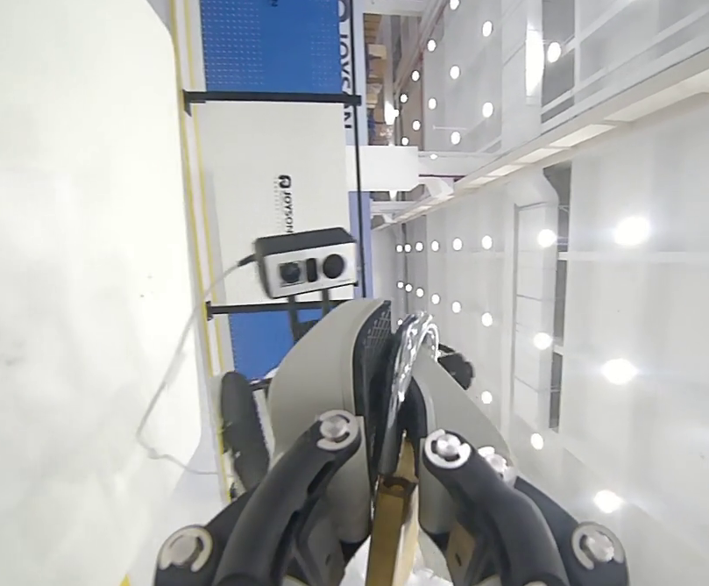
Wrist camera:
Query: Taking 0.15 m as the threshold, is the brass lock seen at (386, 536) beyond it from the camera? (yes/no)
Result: no
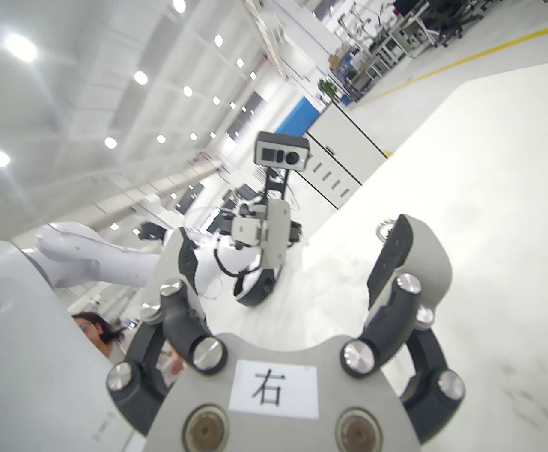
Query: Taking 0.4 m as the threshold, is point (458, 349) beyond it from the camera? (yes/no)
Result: no
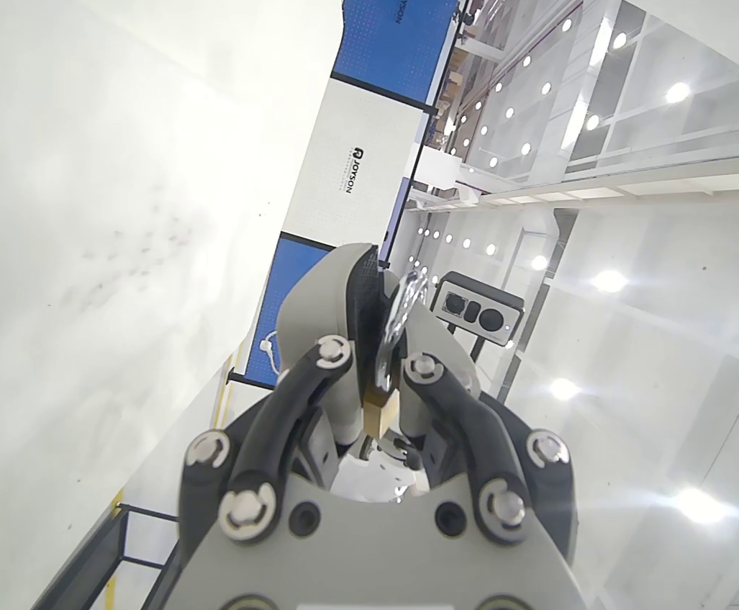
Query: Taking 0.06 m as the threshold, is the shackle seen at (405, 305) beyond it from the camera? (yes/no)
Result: yes
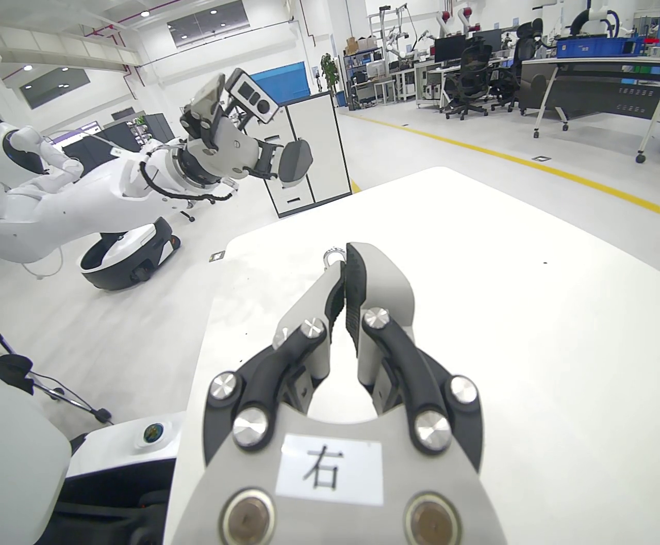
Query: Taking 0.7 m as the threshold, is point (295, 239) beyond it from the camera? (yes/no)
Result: no
